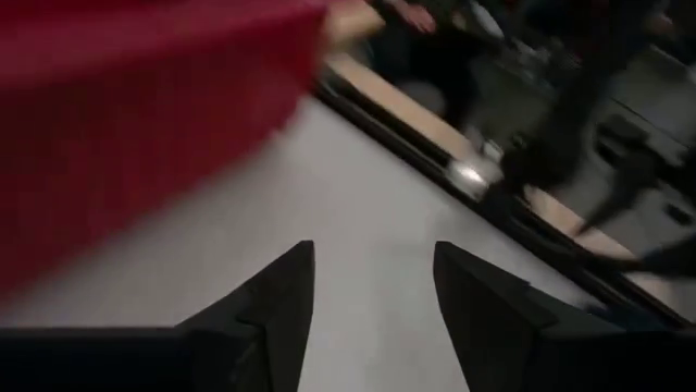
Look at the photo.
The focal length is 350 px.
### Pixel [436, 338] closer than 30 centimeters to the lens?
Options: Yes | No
No

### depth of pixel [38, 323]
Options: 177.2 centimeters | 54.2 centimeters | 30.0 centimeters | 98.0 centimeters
30.0 centimeters

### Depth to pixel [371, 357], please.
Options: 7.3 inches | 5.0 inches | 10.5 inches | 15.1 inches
15.1 inches

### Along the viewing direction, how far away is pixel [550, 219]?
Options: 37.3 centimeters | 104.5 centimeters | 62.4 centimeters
62.4 centimeters

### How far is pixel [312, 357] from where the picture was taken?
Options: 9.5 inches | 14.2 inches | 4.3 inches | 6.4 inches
14.2 inches

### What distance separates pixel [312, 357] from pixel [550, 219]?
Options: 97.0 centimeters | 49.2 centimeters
49.2 centimeters

